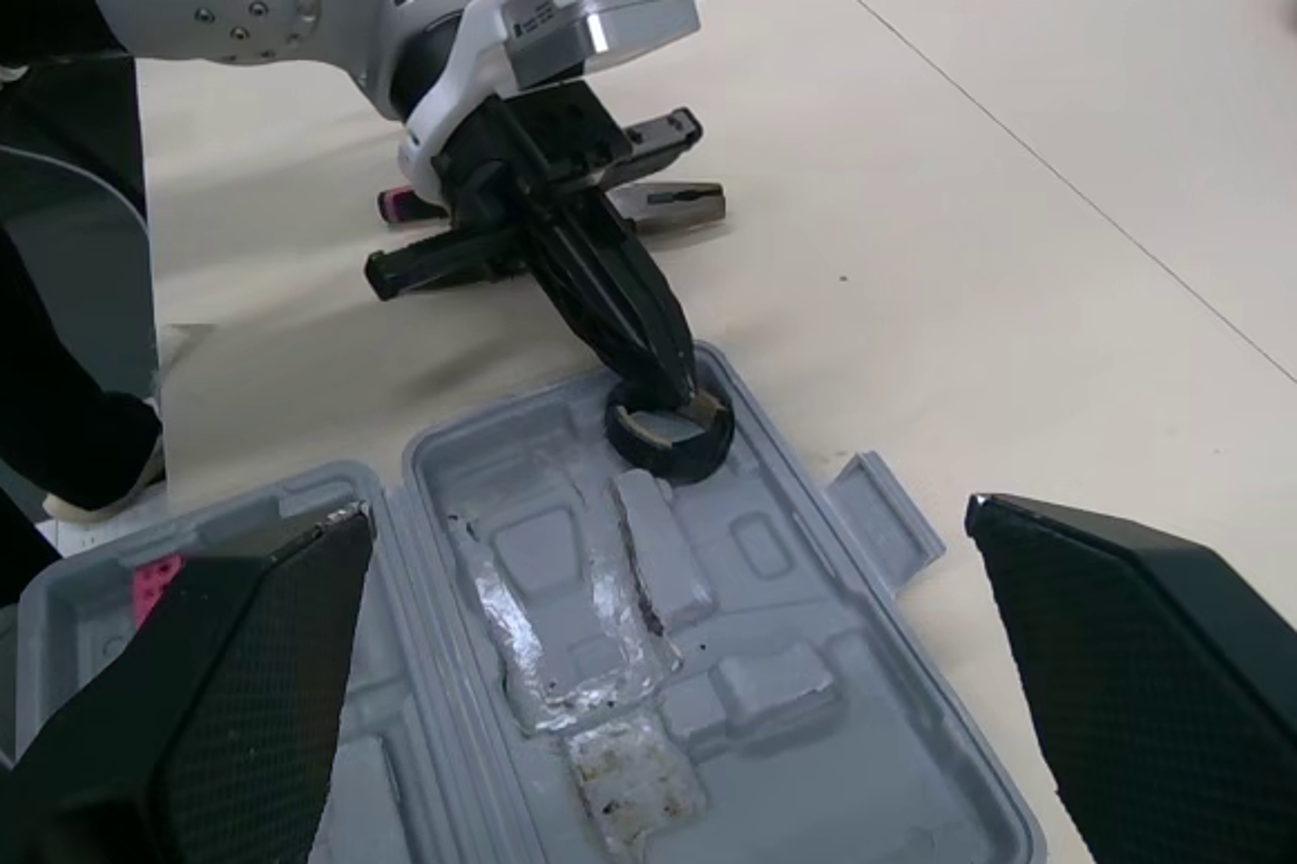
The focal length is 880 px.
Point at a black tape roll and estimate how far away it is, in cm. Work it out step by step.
Pixel: (688, 458)
Edge pixels: (608, 436), (733, 430)
Size in the image = √((733 − 608)² + (436 − 430)²) = 125 px
Real size ≈ 4.2 cm
Depth = focal length × real size ÷ size in the image = 880 × 4.2 ÷ 125 = 29.6 cm
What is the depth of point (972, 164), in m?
0.396
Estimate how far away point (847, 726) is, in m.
0.240
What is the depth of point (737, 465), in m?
0.296
